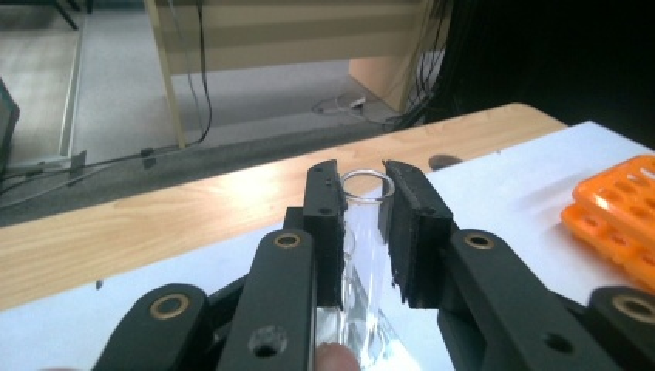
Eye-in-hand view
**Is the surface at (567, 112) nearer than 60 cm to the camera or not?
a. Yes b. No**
b

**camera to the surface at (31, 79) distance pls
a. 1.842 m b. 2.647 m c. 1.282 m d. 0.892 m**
a

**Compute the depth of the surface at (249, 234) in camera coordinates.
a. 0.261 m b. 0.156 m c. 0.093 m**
a

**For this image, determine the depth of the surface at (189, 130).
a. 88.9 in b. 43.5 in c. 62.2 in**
c

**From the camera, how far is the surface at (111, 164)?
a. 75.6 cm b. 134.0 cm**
b

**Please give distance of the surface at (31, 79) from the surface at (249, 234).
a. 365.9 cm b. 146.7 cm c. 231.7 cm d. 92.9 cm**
c

